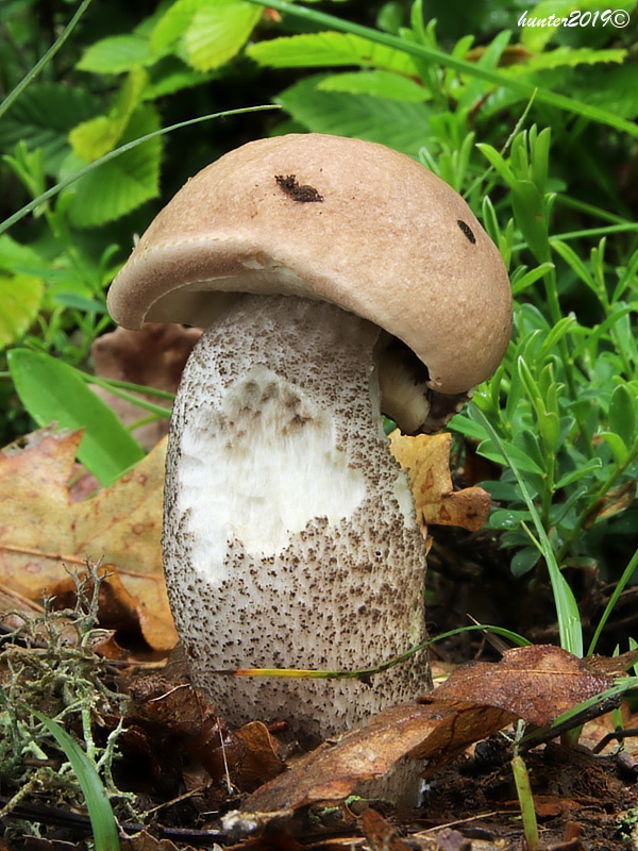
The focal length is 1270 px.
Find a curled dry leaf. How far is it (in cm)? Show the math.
Pixel: (438, 726)
Edges: (240, 812), (585, 662)
Apparent size = √((585 − 240)² + (812 − 662)²) = 376 px
Physical size ≈ 7.4 cm
Depth = focal length × physical size / apparent size = 1270 × 7.4 / 376 = 25.0 cm
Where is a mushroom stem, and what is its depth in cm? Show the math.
Pixel: (291, 519)
Edges: (266, 296), (314, 736)
Apparent size = √((314 − 266)² + (736 − 296)²) = 443 px
Physical size ≈ 10.0 cm
Depth = focal length × physical size / apparent size = 1270 × 10.0 / 443 = 28.7 cm
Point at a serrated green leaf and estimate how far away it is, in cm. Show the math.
Pixel: (329, 53)
Edges: (248, 49), (412, 60)
Apparent size = √((412 − 248)² + (60 − 49)²) = 164 px
Physical size ≈ 5.6 cm
Depth = focal length × physical size / apparent size = 1270 × 5.6 / 164 = 43.4 cm
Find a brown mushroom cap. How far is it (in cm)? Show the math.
Pixel: (329, 251)
Edges: (153, 222), (507, 280)
Apparent size = √((507 − 153)² + (280 − 222)²) = 359 px
Physical size ≈ 7.6 cm
Depth = focal length × physical size / apparent size = 1270 × 7.6 / 359 = 26.9 cm
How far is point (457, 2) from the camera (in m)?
0.541
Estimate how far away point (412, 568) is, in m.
0.294
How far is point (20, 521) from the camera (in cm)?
36.7
